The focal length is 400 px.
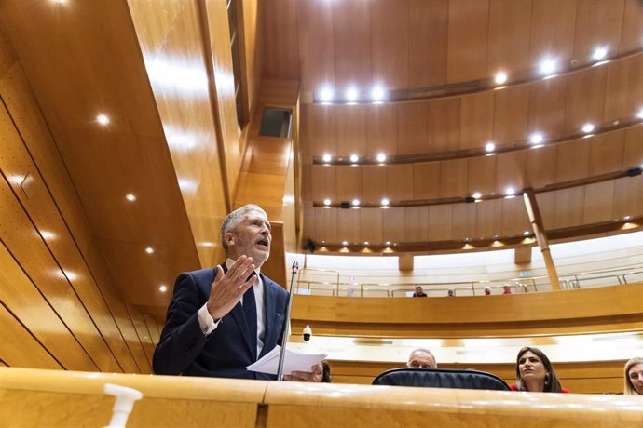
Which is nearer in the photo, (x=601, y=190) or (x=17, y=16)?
(x=17, y=16)

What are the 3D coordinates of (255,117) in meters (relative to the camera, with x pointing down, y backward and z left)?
(-1.90, -7.85, 1.29)

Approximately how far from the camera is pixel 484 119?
30.0 feet

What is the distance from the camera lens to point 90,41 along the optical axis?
2373 millimetres

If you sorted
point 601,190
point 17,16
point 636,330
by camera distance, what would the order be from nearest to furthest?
1. point 17,16
2. point 636,330
3. point 601,190

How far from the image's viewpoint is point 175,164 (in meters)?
3.16

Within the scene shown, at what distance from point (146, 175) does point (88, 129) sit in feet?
1.70

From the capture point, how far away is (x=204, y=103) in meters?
3.94

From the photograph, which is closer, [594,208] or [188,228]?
[188,228]

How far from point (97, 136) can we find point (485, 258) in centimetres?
1209

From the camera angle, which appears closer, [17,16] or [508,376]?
[17,16]

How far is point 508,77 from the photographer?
8344mm

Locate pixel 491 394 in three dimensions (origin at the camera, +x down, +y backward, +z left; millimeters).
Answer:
(360, -793, -338)

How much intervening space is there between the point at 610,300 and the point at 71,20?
29.0ft

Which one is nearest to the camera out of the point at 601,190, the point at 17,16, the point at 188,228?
the point at 17,16

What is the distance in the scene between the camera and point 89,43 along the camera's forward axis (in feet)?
7.81

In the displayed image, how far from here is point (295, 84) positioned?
845 centimetres

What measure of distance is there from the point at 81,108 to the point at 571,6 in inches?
335

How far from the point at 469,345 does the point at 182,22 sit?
720 centimetres

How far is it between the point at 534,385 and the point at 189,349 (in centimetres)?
234

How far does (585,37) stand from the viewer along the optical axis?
767 cm

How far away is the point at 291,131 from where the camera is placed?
8141mm

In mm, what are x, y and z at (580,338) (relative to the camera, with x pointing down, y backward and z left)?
(2215, -7109, -4605)
